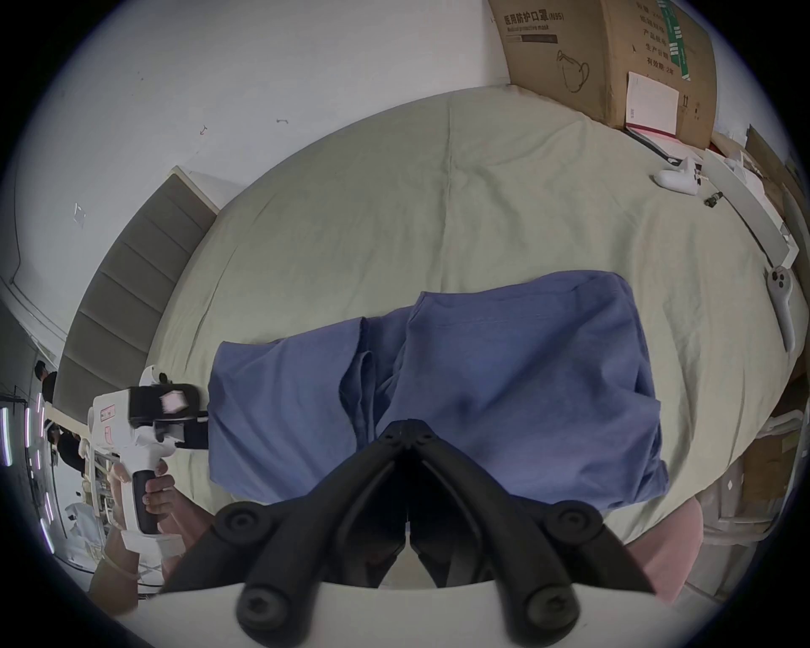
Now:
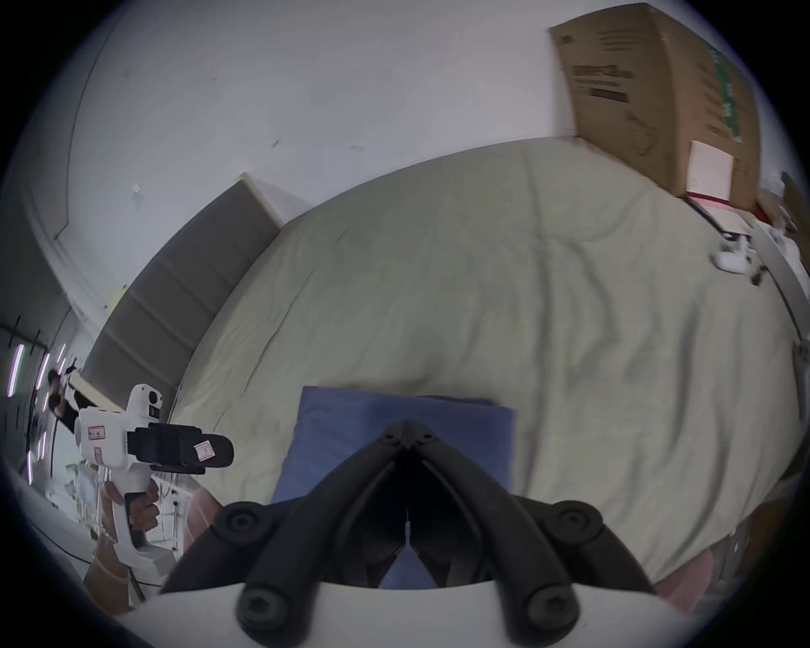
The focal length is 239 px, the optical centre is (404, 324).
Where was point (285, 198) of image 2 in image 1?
[218, 184]
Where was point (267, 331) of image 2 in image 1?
[199, 314]
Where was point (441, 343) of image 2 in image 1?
[334, 285]
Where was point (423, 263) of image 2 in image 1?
[328, 215]
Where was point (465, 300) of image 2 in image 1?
[360, 240]
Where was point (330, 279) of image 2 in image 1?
[250, 250]
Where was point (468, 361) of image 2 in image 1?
[358, 297]
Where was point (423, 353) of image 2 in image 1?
[318, 298]
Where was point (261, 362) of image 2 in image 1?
[195, 343]
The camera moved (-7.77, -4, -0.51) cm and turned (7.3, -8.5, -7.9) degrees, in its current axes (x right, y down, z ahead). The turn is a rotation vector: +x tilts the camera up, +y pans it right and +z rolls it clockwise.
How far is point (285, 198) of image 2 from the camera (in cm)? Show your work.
Match in image 1: (218, 184)
Lens distortion: too large to triangulate
Estimated depth ≈ 103.3 cm
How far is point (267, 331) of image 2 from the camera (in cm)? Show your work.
Match in image 1: (199, 314)
Lens distortion: too large to triangulate
Estimated depth ≈ 45.9 cm
